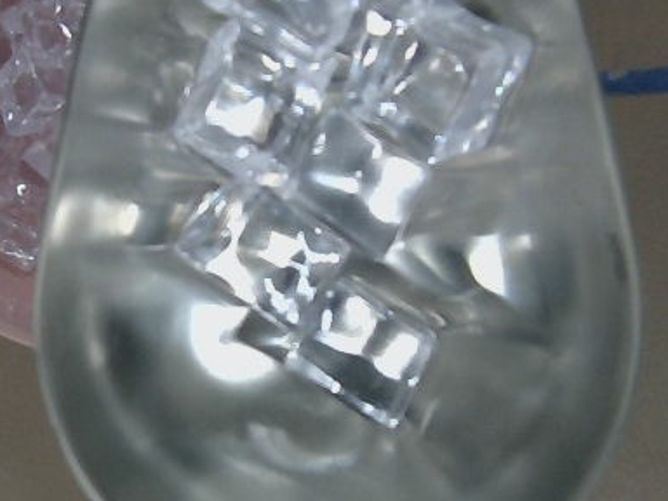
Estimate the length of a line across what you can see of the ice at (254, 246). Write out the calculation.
Real span ≈ 2.9 cm
Edges: (196, 210), (322, 288)
Span in pixels = √((322 - 196)² + (288 - 210)²) = 148 px
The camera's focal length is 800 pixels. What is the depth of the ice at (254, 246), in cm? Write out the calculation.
Distance = focal length × real span / span in pixels = 800 × 2.9 / 148 = 15.7 cm
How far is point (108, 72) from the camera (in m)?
0.164
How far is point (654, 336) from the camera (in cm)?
29.6
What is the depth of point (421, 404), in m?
0.144
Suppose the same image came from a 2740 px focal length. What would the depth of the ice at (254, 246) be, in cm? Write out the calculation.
Distance = focal length × real span / span in pixels = 2740 × 2.9 / 148 = 53.7 cm
